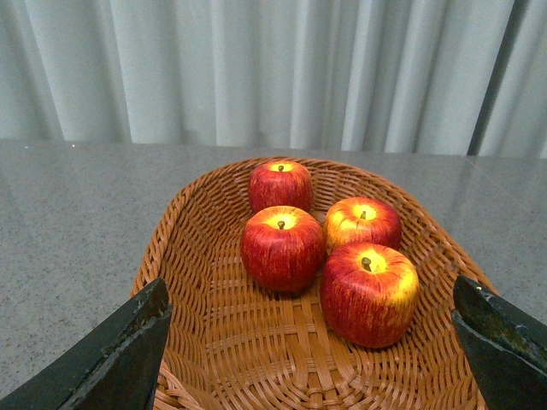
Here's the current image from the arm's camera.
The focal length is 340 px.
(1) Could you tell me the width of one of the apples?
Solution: Edge to edge, the apples span 6.9cm.
